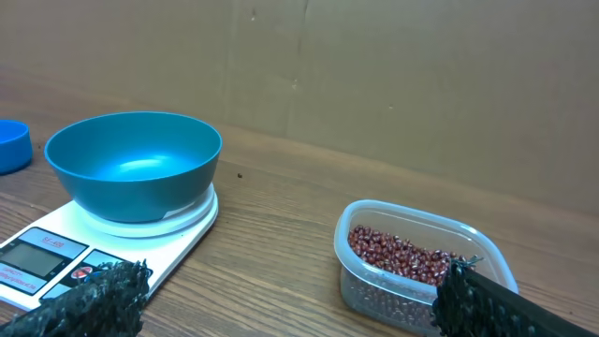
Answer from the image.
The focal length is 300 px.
Suppose the picture is shown in a mirror. Does the white scale seen at 57,251 then appear on the left?
A. no B. yes
Answer: A. no
Would pulling the blue bowl seen at 132,159 to the left bring it closer to the centre of the photo?
A. no B. yes
Answer: A. no
Where should a highlight box go to cover the display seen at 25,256, right or left?
A. right B. left
Answer: B. left
Facing the same way as the lens, would the white scale seen at 57,251 be off to your right or left?
A. right B. left
Answer: B. left
